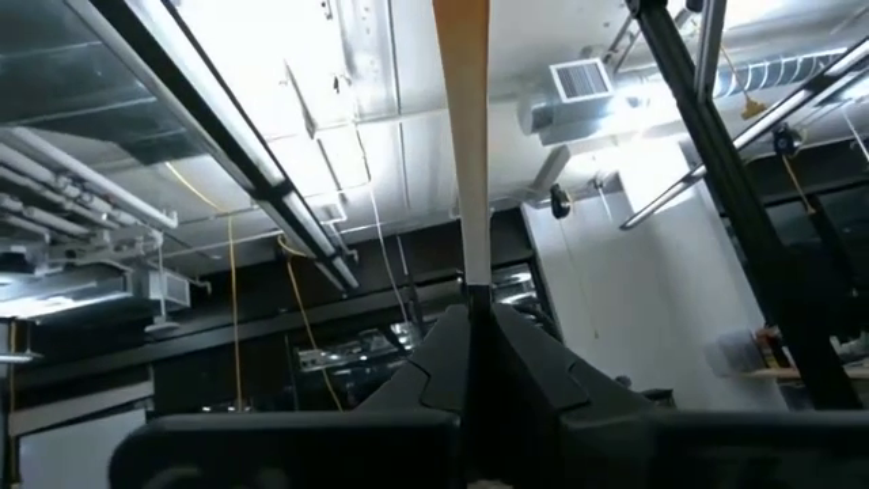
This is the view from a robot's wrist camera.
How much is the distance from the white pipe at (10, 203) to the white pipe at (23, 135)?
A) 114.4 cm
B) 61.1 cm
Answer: B)
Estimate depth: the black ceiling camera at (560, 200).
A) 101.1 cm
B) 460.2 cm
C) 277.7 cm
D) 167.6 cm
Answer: B)
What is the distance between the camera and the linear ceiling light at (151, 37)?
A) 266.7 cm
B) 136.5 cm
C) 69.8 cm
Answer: B)
